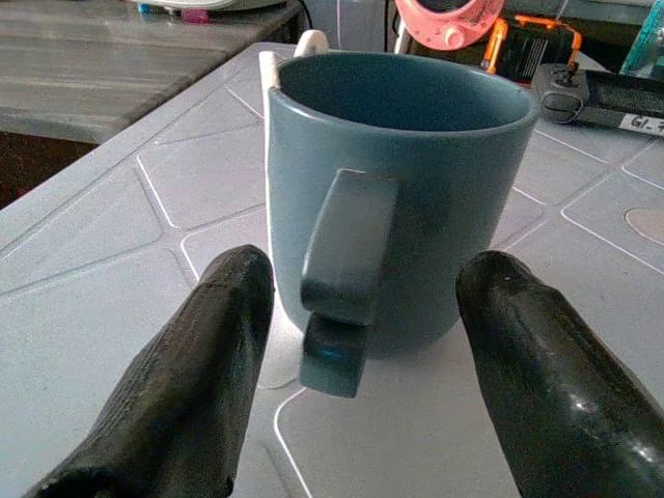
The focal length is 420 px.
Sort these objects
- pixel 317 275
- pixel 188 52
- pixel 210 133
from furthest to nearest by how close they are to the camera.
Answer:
pixel 188 52 → pixel 210 133 → pixel 317 275

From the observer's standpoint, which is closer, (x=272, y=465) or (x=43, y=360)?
(x=272, y=465)

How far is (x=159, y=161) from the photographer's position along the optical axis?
10.67 inches

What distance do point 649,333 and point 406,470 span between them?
0.13 metres

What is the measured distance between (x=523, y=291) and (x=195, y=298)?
5.9cm

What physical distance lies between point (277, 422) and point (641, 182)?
304 mm

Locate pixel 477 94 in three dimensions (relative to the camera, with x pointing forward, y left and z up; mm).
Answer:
(150, -53, 53)

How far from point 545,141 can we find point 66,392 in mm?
359

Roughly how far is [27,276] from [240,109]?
228 mm

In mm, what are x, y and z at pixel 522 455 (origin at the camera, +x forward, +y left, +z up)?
(69, -32, -36)

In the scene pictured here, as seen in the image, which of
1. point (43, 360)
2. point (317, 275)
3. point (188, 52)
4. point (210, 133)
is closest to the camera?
point (317, 275)

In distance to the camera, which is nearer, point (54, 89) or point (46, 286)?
point (46, 286)

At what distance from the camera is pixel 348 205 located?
9.1cm

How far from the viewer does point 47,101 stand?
341 millimetres

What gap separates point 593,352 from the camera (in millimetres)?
62

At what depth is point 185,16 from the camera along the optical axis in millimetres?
609

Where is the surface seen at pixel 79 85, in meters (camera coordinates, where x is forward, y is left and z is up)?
(0.374, 0.222, 0.139)

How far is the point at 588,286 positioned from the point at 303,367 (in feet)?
0.57

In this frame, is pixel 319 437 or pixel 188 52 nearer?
pixel 319 437

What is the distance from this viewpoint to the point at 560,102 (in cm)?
36.2

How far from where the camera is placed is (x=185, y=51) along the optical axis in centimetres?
48.6

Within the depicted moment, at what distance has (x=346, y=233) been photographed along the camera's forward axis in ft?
0.28

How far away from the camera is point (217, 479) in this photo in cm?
6.5
